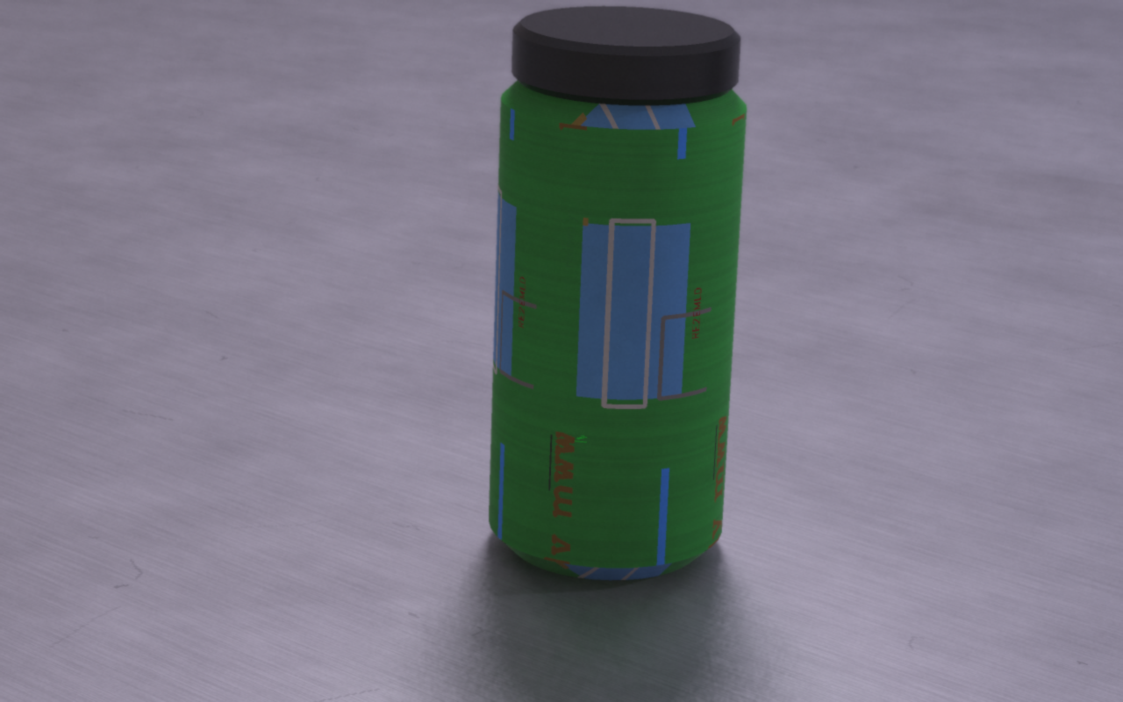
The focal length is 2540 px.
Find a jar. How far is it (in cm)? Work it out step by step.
Pixel: (615, 289)
Opposite edges: (495, 289), (735, 296)
Apparent span = √((735 - 495)² + (296 - 289)²) = 240 px
Real span ≈ 6.3 cm
Distance from the camera = focal length × real span / apparent span = 2540 × 6.3 / 240 = 66.7 cm
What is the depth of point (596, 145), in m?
0.633
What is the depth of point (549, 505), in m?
0.667
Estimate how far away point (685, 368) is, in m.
0.657
